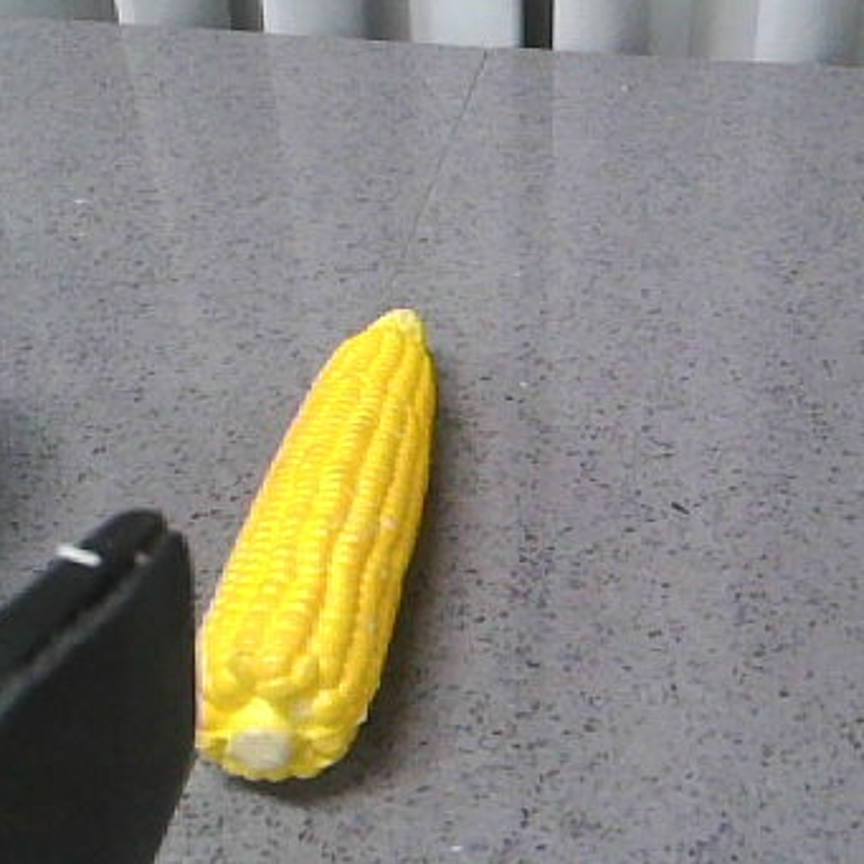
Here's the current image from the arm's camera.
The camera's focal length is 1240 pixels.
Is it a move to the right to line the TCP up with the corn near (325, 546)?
No.
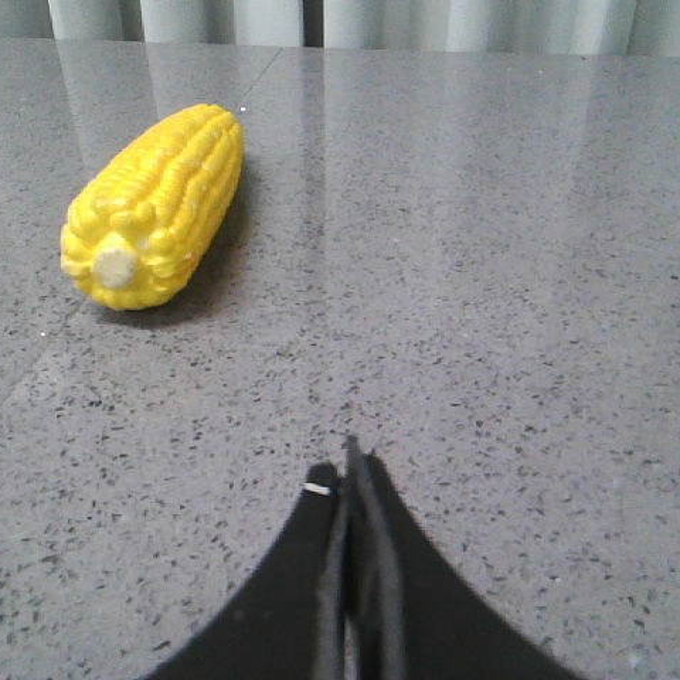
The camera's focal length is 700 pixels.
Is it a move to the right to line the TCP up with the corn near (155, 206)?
No.
